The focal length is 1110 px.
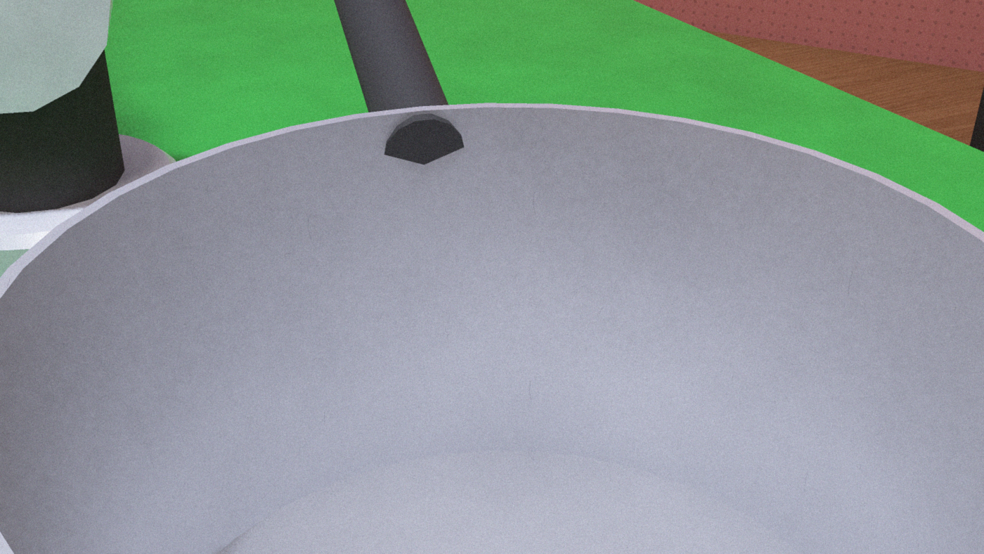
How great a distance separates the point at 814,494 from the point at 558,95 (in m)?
0.367

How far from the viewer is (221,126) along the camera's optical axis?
0.578m

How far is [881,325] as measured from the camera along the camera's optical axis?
0.261 m

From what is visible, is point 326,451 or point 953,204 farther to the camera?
point 953,204

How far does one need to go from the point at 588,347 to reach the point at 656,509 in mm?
50

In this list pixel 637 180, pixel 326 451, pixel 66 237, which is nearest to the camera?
pixel 66 237

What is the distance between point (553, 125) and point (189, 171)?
0.094m

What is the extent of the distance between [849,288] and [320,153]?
135 millimetres

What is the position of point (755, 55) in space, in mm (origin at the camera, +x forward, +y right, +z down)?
(687, 163, -137)

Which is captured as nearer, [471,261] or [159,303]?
[159,303]

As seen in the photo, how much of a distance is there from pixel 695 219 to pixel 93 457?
0.159 meters

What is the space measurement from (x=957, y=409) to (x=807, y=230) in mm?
57

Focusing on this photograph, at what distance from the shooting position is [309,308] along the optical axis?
0.981ft

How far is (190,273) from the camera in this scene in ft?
0.877

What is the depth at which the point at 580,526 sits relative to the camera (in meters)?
0.314

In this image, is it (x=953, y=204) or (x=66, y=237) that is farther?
(x=953, y=204)

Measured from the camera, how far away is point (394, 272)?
0.307 meters

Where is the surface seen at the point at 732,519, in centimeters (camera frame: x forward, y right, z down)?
(31.7, 6.8, 6.9)

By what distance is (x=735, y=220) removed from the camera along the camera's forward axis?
286mm

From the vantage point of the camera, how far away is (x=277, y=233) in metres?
0.283

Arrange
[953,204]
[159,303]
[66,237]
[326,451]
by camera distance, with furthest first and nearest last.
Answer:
[953,204], [326,451], [159,303], [66,237]

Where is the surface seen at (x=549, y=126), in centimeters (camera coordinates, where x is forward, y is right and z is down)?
(29.2, 1.5, -3.9)

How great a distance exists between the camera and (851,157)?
1.809 ft
